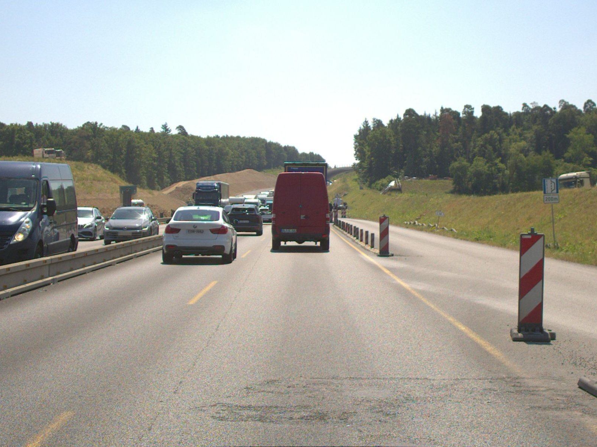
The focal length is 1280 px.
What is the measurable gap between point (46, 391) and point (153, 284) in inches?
535

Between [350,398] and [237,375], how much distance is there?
5.19 ft

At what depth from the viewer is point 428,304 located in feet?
64.9

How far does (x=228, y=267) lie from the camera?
30399 mm

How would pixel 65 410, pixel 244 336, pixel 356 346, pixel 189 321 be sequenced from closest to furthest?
pixel 65 410 < pixel 356 346 < pixel 244 336 < pixel 189 321

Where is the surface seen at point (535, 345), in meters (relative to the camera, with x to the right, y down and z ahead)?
(2.66, 1.36, 14.30)

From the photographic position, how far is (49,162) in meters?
28.2

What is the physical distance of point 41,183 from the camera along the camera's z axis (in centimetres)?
2748

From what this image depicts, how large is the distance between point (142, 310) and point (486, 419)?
10062 mm

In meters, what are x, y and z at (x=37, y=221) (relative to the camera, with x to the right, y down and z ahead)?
(-5.34, -0.05, 26.22)

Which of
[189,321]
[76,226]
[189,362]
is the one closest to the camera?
[189,362]

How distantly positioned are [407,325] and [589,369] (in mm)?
4528

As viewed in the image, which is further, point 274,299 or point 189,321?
point 274,299

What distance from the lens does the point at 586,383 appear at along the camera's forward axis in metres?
11.1

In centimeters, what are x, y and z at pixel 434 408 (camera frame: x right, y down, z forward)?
(104, 140, 973)

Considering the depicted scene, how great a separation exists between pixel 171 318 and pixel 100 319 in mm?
936

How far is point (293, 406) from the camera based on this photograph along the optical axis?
9.77m

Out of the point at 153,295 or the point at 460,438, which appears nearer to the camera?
the point at 460,438

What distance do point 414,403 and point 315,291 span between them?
12376 millimetres

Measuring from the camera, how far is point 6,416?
9309 millimetres

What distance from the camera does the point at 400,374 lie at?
11.6 metres

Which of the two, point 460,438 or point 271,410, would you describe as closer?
point 460,438

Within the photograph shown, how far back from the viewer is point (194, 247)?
3211 centimetres
